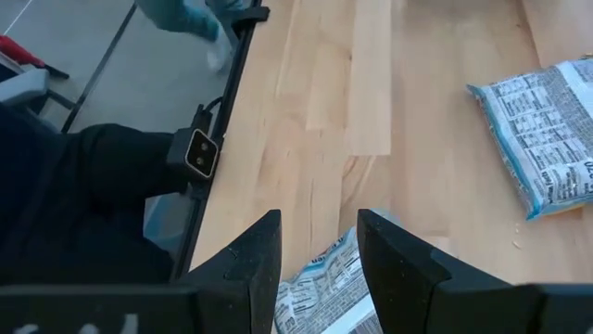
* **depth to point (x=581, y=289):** 35 mm.
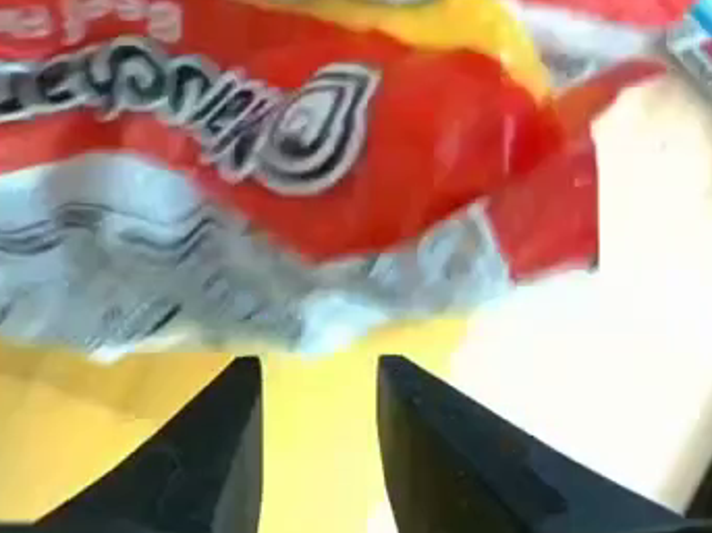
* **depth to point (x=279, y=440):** 215 mm.
